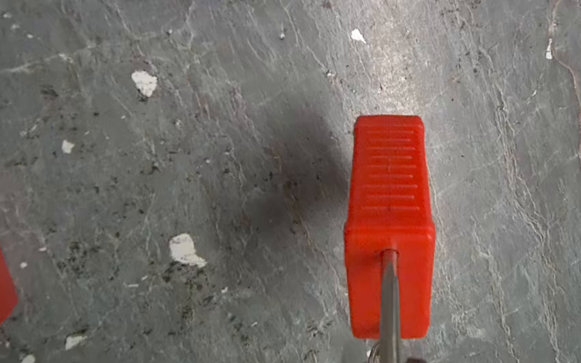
- In the actual world, the dark grey stone counter at x=483, y=66 is how far from the ribbed red plastic padlock at x=389, y=228 (cm)? Tell me briefly.
- About 11cm, straight-line.
- Estimate depth: point x=264, y=359. Give it in cm. Tell me briefly.
- 17cm or so.
- camera to the dark grey stone counter at x=483, y=66 distance pls
Give it in cm. Tell me briefly.
- That's 18cm.
- Who's closer to the camera, point x=542, y=353 or point x=196, y=4? Tell me briefly.
- Point x=196, y=4, it seems.
- how far away is the ribbed red plastic padlock at x=389, y=228 from the camera in this shot
Give it in cm. Tell me briefly.
- Close to 10cm.
- Point x=504, y=66 — depth (cm)? Tell me briefly.
- The depth is 18cm.
- How far away from the viewer does point x=453, y=254 sit (cm)? Tell me briefly.
- 18cm.
- depth of point x=4, y=15
Give it in cm. Tell me briefly.
- The depth is 15cm.
